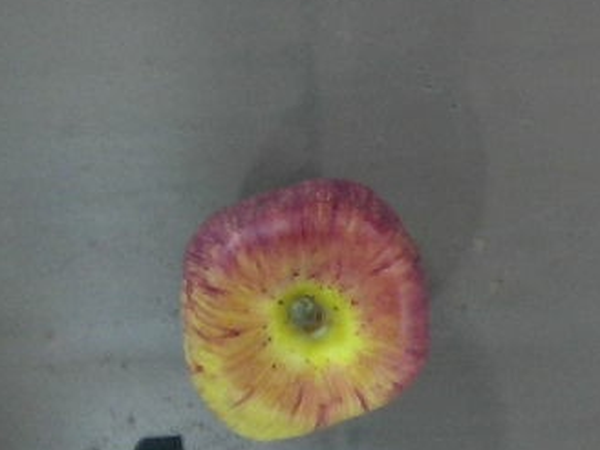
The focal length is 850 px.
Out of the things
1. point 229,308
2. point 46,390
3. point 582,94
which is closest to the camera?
point 229,308

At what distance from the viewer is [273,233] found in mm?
205

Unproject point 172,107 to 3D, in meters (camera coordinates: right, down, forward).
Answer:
(-0.040, -0.038, 0.273)

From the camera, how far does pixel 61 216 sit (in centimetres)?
28.0

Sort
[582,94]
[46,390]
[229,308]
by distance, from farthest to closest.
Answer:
[46,390], [582,94], [229,308]

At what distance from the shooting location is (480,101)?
0.262 m

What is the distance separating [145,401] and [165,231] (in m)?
0.055

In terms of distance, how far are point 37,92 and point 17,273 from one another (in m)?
0.058

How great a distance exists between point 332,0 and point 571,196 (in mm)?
98

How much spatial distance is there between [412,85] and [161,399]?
128 mm

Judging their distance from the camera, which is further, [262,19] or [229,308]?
[262,19]

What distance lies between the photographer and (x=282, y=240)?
20.5cm

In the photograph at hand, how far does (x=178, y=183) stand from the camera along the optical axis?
27.5 cm

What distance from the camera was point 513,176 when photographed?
263 mm

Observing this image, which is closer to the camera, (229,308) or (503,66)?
(229,308)

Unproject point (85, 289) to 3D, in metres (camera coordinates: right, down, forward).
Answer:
(-0.068, 0.020, 0.282)

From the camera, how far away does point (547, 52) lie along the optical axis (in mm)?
258

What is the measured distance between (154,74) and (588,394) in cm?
17.1

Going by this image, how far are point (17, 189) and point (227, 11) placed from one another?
88mm

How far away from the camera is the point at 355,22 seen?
263 mm

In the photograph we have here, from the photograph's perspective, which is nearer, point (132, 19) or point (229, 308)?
point (229, 308)

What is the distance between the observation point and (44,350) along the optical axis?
285 mm

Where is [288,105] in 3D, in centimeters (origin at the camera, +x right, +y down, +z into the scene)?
(-0.4, -3.8, 26.8)
